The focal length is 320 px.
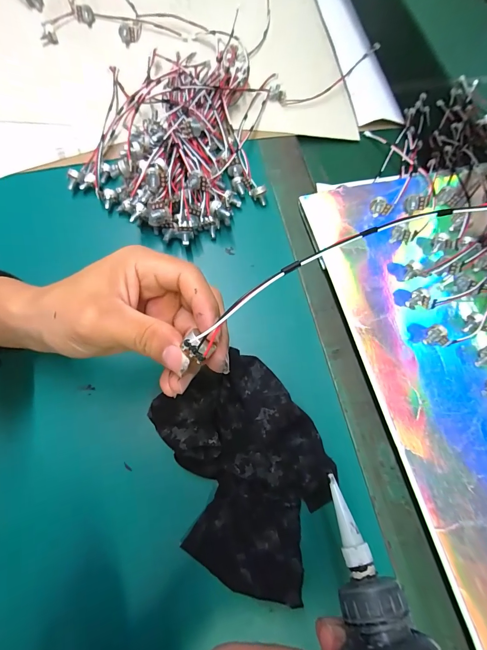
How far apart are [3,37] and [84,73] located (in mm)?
116

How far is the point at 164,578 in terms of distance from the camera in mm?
270

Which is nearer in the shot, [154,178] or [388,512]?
[388,512]

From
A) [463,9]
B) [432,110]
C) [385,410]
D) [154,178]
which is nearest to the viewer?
[385,410]

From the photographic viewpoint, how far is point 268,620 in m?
0.239

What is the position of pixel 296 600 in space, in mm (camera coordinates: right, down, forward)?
(38, 199, 232)

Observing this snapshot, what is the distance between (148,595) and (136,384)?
186 millimetres

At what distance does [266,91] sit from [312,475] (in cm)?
44.1

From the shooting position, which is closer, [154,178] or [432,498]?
[432,498]

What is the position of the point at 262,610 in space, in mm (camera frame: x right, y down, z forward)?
(14, 218, 246)

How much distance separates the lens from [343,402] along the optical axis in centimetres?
29.8

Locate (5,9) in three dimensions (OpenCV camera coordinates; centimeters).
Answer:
(-32.3, -42.8, 43.6)

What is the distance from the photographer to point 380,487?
277mm

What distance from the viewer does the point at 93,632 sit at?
23.8cm

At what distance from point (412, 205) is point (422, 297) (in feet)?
0.349

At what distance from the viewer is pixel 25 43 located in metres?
0.423

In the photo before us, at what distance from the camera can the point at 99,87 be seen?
1.340 ft

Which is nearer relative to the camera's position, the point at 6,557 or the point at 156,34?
the point at 6,557

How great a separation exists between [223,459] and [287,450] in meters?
0.061

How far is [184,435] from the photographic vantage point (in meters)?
0.244

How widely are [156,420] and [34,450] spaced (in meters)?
0.155

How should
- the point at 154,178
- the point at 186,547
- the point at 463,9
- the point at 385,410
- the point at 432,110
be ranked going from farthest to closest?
the point at 463,9 → the point at 432,110 → the point at 154,178 → the point at 385,410 → the point at 186,547

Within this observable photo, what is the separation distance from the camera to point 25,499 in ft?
0.970
